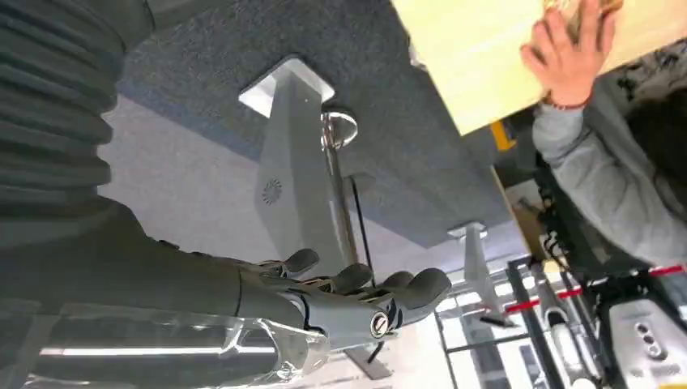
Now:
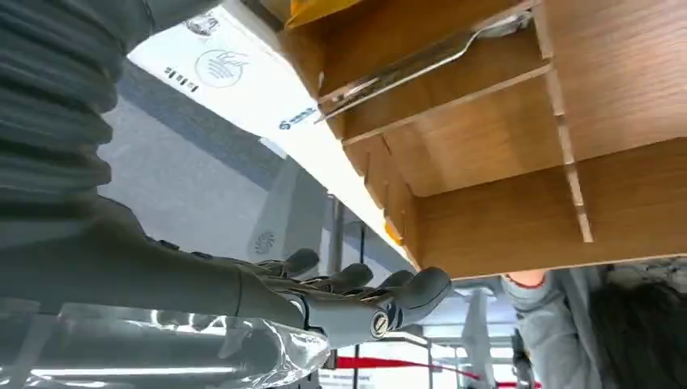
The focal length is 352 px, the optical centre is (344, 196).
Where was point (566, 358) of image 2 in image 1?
[613, 183]
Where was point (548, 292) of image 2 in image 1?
[581, 129]
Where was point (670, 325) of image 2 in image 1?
out of view
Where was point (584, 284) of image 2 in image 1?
[613, 112]
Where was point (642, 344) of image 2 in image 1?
out of view
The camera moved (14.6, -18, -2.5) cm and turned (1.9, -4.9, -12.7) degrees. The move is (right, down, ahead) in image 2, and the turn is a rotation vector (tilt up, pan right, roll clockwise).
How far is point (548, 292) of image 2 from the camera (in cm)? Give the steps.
Same point in image 1: (581, 129)
Lens distortion: small
With the camera's turn undone = (581, 129) rotated by (-1.9, 4.9, 12.7) degrees = (635, 197)
Disparity in y = 197 − 292 = -95 px
Pixels from centre = 197 − 196 = 1 px
Depth = (focal length × move down − pixels from centre × move ahead) / disparity = (352 × (-18) − 1 × (-2.5)) / (-95) = (-6336 − (-2.5)) / (-95) = -6333.5 / (-95) = 66.7 cm
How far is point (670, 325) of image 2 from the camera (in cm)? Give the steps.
Same point in image 1: out of view, so can't triangulate
Depth ≈ 55.3 cm
